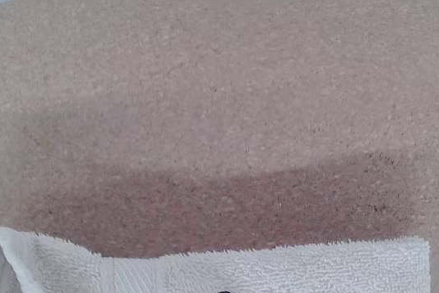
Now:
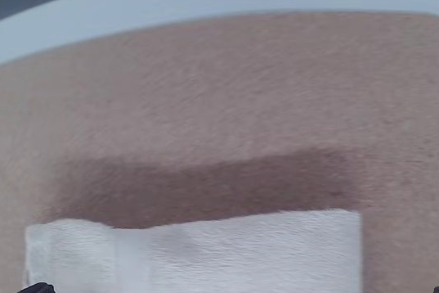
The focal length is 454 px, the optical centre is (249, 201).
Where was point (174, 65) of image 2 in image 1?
[140, 24]
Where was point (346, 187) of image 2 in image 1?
[390, 201]
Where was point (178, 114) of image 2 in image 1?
[147, 98]
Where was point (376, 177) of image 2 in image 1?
[428, 186]
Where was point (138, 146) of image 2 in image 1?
[89, 146]
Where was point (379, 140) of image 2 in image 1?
[432, 135]
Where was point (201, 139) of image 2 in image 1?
[182, 134]
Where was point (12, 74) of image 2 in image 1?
out of view
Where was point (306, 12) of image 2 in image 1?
out of view
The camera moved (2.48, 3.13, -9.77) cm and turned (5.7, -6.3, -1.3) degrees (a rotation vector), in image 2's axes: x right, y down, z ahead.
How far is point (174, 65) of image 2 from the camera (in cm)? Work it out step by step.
Same point in image 1: (140, 24)
Lens distortion: too large to triangulate
Depth by eye: about 30.5 cm
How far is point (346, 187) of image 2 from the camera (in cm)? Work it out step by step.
Same point in image 1: (390, 201)
Lens distortion: too large to triangulate
Depth by eye: about 29.3 cm
